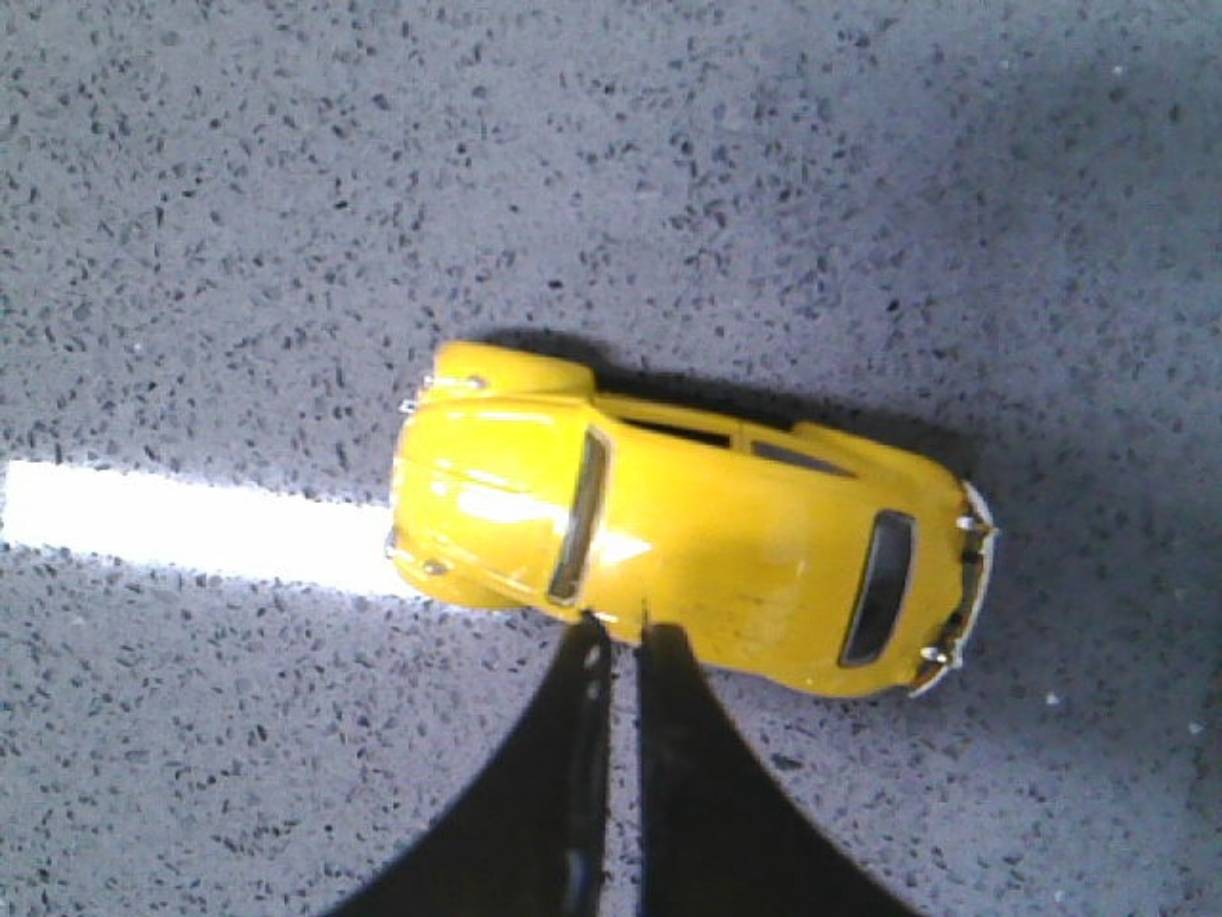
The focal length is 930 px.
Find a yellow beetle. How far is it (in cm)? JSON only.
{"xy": [816, 554], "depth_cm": 14.9}
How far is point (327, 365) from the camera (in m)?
0.190
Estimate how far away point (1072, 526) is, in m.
0.184
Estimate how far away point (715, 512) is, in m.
0.148
